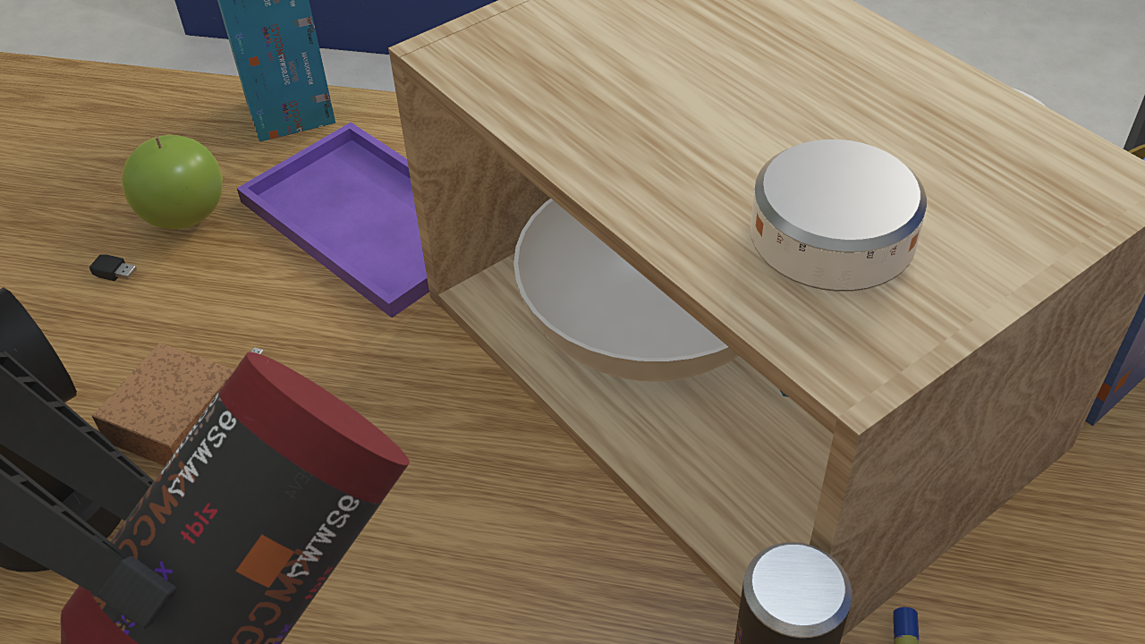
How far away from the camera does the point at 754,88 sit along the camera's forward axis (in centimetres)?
70.0

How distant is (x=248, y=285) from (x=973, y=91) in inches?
21.83

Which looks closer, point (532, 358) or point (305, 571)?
point (305, 571)

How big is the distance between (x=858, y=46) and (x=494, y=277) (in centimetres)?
32.5

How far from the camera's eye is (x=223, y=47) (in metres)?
2.434

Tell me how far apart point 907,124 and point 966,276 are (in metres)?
0.125

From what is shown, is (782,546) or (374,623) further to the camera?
(374,623)

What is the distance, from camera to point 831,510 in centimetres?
57.0

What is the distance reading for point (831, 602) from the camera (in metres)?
0.566

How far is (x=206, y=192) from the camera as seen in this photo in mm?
935

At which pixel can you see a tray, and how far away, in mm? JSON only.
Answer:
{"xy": [349, 214], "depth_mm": 970}

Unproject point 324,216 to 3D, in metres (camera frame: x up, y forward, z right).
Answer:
(0.088, 0.969, -0.206)

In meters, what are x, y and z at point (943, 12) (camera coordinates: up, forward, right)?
(0.651, 2.448, 0.779)

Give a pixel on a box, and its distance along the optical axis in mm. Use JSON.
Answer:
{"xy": [160, 402], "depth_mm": 799}

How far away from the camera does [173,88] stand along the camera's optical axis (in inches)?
43.52

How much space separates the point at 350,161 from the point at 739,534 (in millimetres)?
494

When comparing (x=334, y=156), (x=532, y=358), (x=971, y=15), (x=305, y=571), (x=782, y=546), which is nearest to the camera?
(x=305, y=571)

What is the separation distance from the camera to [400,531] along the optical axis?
0.759 m

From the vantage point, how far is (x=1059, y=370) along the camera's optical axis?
662mm
